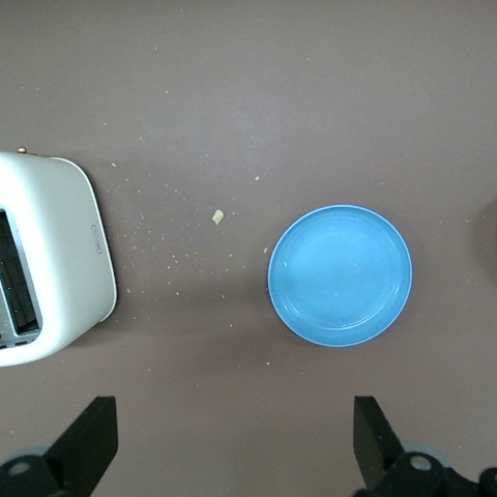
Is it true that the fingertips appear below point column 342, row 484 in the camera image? No.
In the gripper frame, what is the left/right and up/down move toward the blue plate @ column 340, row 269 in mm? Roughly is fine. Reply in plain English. About 119 millimetres to the right and 3 millimetres up.
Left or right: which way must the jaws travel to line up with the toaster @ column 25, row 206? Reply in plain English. Easy: left.
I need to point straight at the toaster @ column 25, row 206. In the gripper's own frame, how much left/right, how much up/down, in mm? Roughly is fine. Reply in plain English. To center the toaster @ column 25, row 206 on the tool axis, the gripper moves 224 millimetres to the left and 87 millimetres up.
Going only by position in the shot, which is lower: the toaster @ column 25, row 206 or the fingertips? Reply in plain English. The fingertips are lower in the shot.
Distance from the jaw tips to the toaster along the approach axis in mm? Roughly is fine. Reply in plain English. 237 millimetres.
